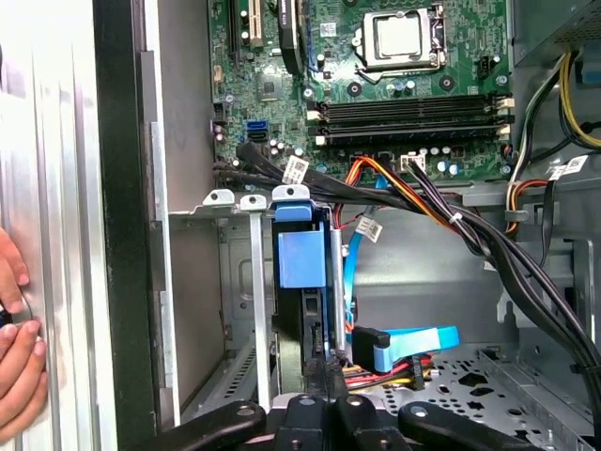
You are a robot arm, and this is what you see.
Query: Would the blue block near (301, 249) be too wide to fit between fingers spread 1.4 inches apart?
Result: no
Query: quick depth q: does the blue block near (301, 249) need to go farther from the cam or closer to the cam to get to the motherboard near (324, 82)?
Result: farther
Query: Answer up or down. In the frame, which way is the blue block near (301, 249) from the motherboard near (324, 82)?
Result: down
